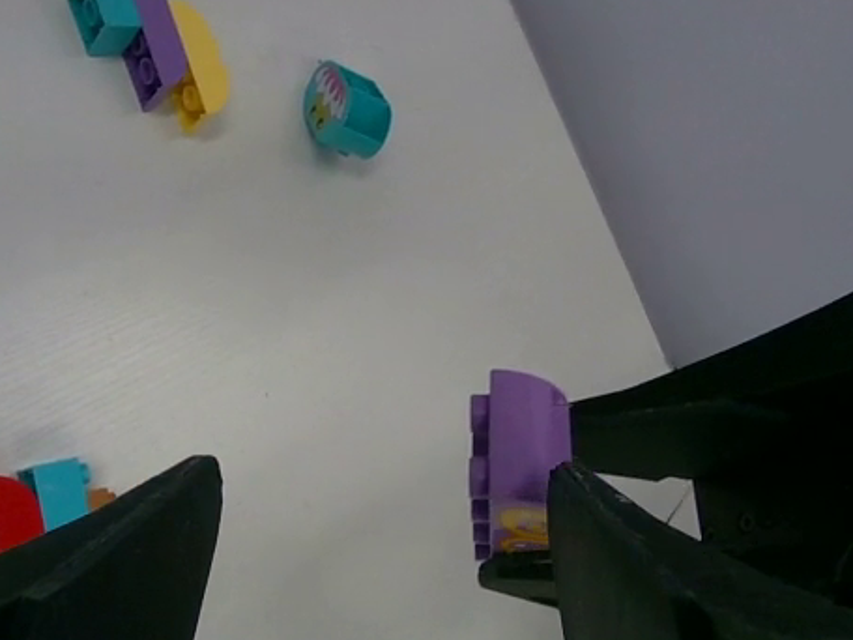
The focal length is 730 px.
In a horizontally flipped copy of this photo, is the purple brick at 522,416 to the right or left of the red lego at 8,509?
Left

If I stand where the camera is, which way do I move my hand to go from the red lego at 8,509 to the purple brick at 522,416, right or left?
Right

